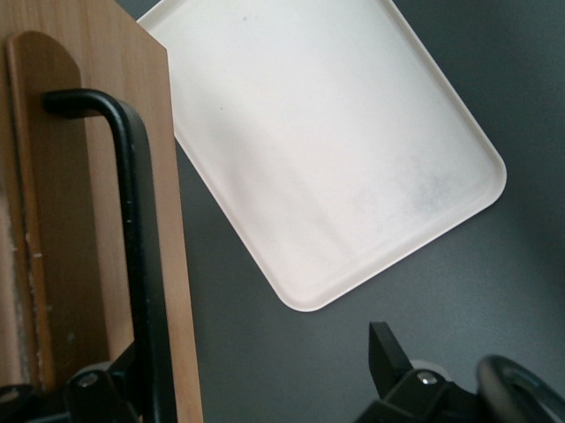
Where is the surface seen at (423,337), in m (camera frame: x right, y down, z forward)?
(0.146, 0.136, 0.363)

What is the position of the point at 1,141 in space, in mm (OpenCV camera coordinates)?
(-89, -22, 105)

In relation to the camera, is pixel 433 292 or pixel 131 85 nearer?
pixel 131 85

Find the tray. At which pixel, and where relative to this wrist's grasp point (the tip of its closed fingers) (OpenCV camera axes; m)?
(335, 150), offset (0.062, -0.119, 0.209)

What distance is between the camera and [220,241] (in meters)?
0.39

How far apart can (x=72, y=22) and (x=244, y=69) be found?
0.825ft

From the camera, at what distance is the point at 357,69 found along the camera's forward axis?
1.166 ft

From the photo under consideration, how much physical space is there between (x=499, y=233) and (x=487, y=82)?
0.15 metres

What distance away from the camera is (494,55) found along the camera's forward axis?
1.100 feet

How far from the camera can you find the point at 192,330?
0.667ft

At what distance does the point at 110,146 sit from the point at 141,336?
0.09 metres

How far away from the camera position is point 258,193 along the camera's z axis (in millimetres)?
378

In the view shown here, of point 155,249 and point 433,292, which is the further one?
point 433,292

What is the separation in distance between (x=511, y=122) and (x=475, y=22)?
0.350 ft

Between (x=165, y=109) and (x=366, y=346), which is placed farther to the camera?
(x=366, y=346)

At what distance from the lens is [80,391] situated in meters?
0.09

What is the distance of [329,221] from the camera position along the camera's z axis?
0.37 m

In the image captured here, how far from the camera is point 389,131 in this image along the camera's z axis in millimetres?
355
